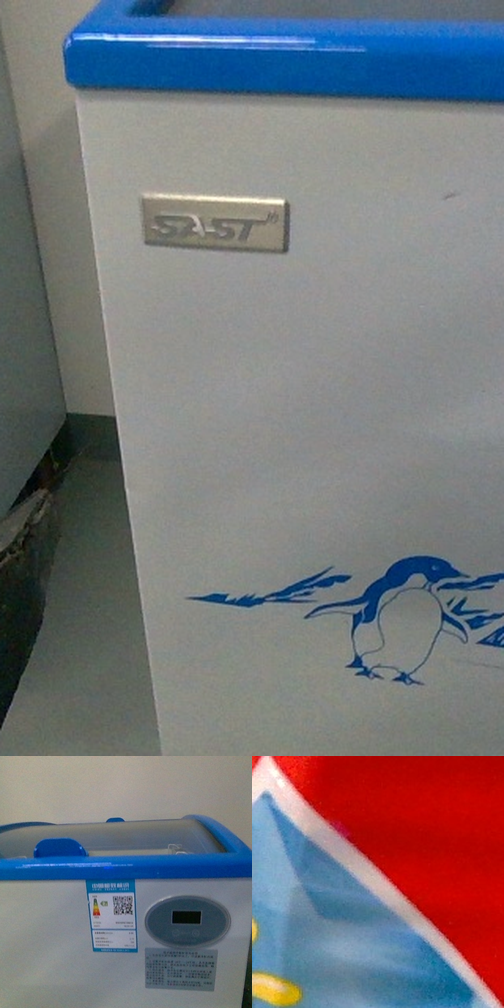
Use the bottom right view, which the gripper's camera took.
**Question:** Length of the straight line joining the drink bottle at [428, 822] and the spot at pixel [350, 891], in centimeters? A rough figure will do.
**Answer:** around 1 cm

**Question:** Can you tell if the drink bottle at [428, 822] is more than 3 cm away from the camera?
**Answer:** yes

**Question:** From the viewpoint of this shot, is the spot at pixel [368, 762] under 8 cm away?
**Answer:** yes

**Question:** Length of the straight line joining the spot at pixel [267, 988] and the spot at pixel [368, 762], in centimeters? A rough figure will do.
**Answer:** around 3 cm

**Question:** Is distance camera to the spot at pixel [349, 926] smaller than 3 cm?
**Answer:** no

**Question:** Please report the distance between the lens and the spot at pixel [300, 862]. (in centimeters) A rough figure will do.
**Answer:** around 6 cm

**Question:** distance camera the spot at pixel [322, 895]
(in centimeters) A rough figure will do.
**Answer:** around 6 cm

